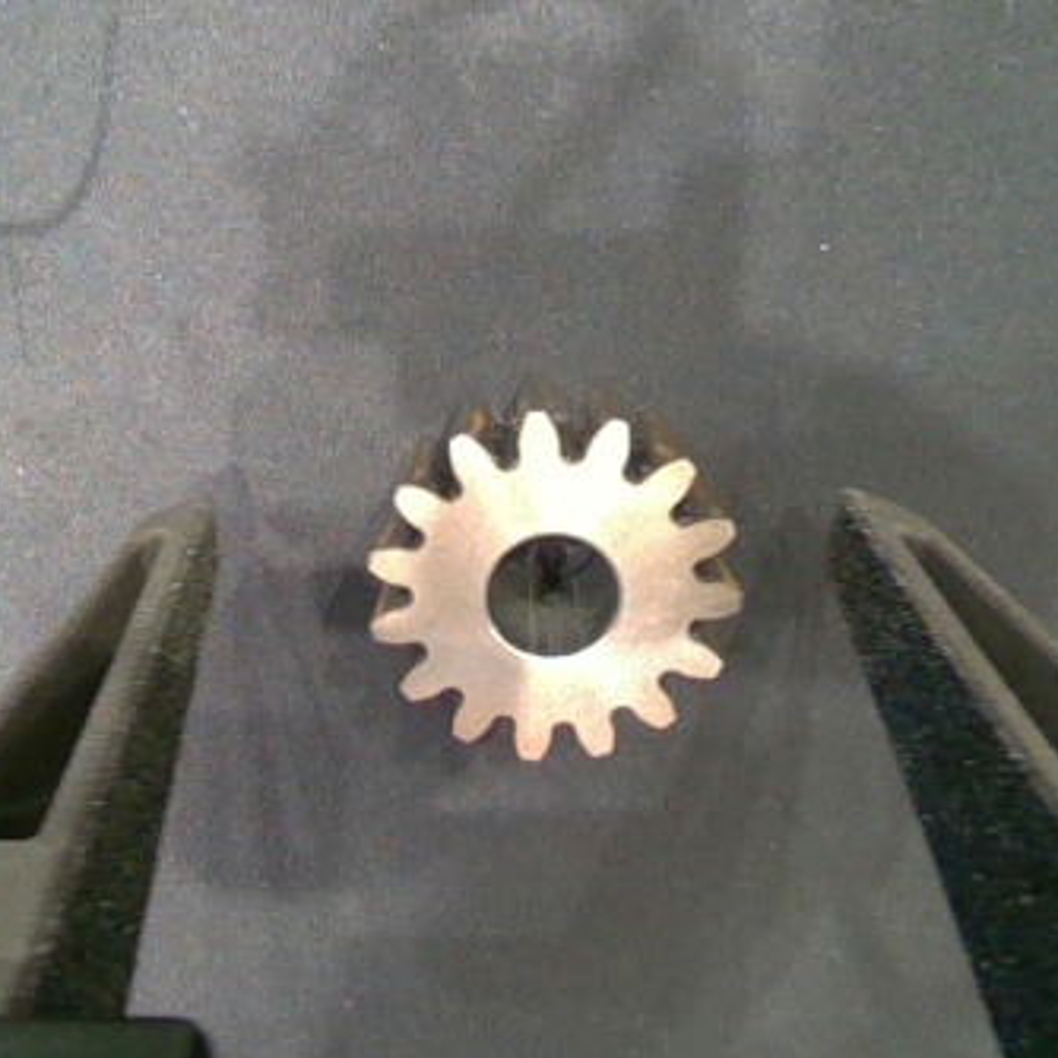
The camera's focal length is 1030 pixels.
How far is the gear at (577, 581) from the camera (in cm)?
11.8
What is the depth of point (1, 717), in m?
0.089
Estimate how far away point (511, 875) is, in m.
0.160
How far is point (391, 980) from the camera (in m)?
0.169
